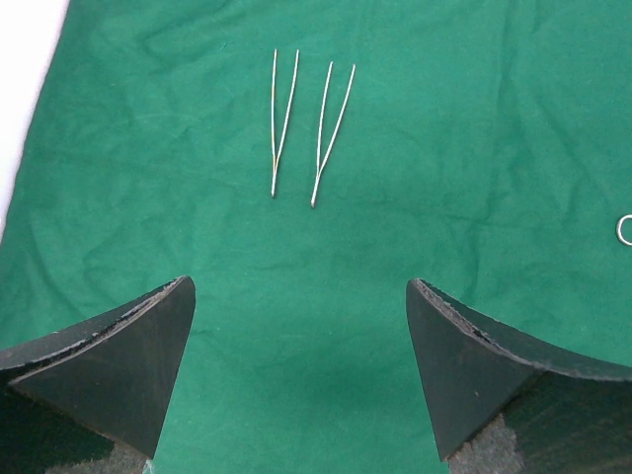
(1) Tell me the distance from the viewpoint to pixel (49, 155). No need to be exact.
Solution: Roughly 0.35 m.
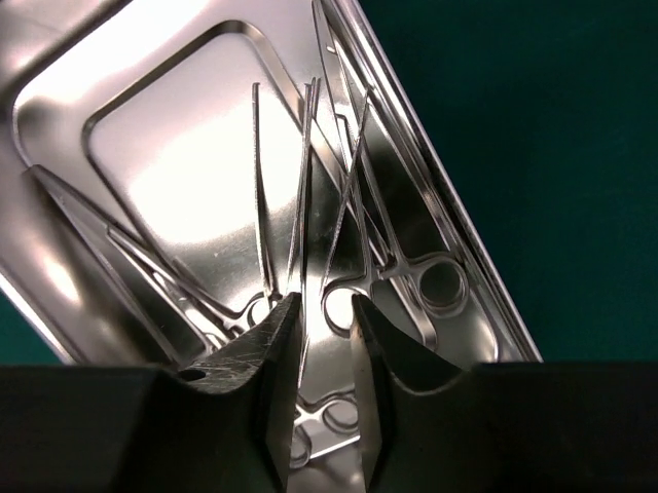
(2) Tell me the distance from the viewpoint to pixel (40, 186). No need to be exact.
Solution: Roughly 0.18 m.
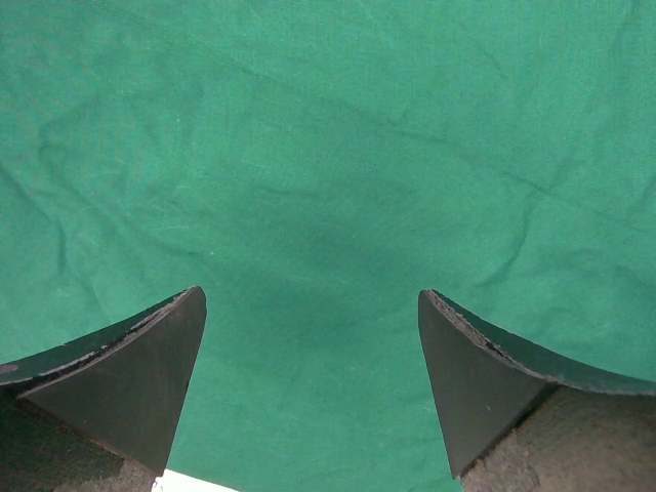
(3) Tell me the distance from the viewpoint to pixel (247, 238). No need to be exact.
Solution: Roughly 0.28 m.
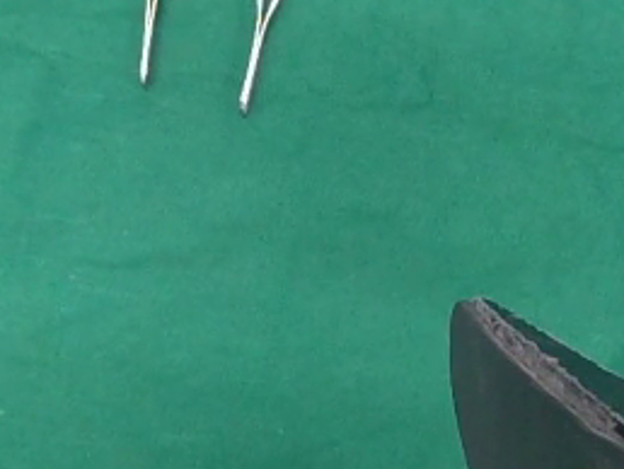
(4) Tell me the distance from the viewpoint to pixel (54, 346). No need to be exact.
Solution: Roughly 0.31 m.
